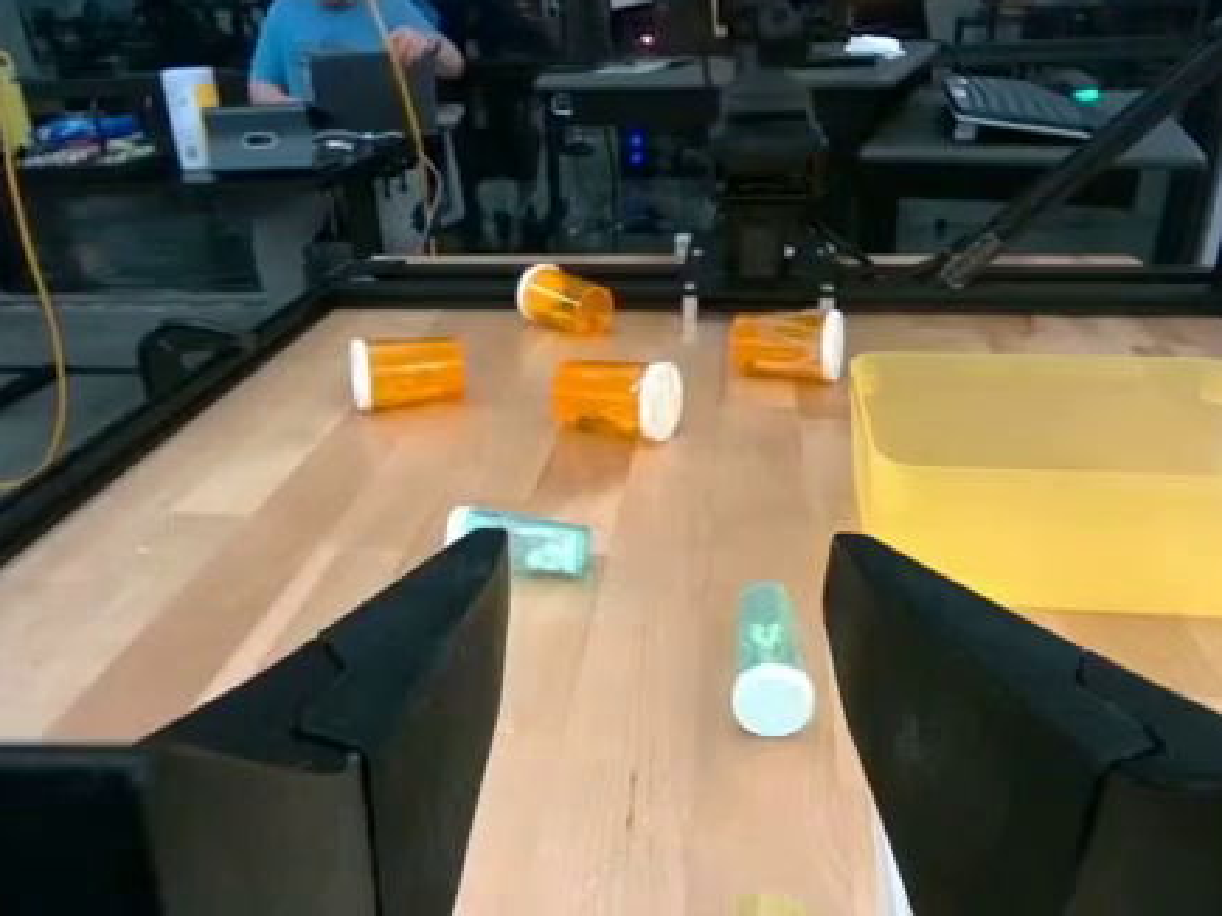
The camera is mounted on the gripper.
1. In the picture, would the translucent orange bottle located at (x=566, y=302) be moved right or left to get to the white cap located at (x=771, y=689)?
Right.
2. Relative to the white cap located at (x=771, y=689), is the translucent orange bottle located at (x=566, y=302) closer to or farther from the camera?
Farther.
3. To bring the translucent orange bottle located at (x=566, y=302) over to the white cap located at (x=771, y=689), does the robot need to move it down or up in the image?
Down.
